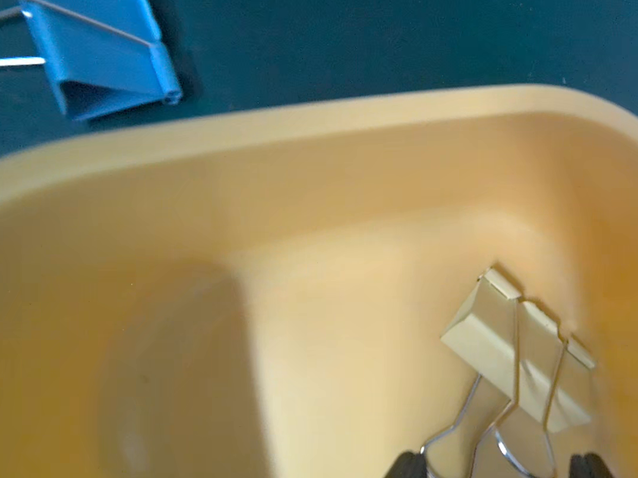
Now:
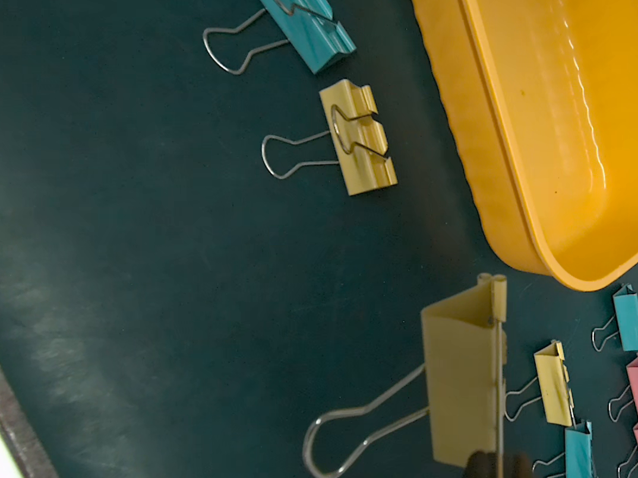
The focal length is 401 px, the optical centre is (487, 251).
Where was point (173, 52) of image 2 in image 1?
out of view
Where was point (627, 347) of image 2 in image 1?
out of view
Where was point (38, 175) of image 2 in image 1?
out of view
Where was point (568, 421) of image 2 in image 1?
out of view
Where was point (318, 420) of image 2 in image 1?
out of view
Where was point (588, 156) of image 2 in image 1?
out of view
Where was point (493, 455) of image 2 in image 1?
on the gripper
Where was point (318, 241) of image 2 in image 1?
out of view
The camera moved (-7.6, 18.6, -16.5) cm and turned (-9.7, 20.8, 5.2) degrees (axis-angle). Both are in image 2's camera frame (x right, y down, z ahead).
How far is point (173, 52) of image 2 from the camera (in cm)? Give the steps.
Same point in image 1: out of view, so can't triangulate
Depth by eye ≈ 17.2 cm
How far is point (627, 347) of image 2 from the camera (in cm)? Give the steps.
Same point in image 1: out of view, so can't triangulate
Depth by eye ≈ 36.7 cm
